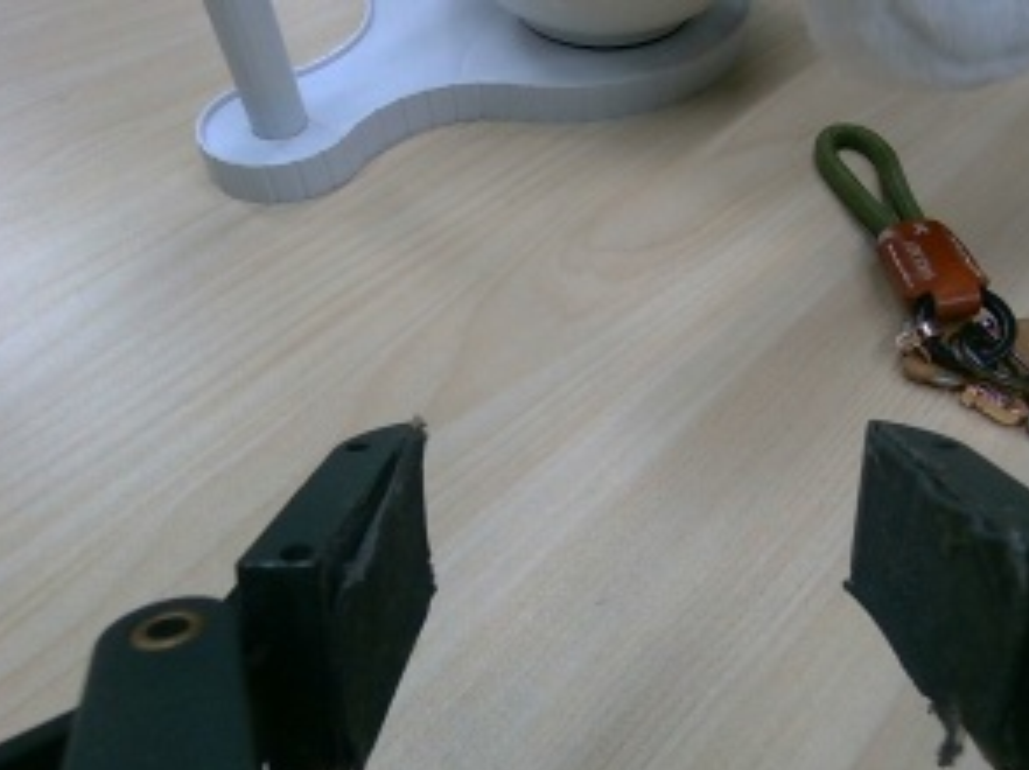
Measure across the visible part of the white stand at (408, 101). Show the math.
Physical size ≈ 17.3 cm
Endpoints: (218, 101), (677, 101)
Apparent size = 677 - 218 = 459 px
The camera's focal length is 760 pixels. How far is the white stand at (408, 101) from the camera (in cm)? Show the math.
Distance from the camera = focal length * physical size / apparent size = 760 * 17.3 / 459 = 28.6 cm
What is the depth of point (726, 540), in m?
0.19
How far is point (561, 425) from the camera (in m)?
0.21
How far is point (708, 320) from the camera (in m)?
0.23
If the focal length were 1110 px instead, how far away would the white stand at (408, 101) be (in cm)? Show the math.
Distance from the camera = focal length * physical size / apparent size = 1110 * 17.3 / 459 = 41.8 cm
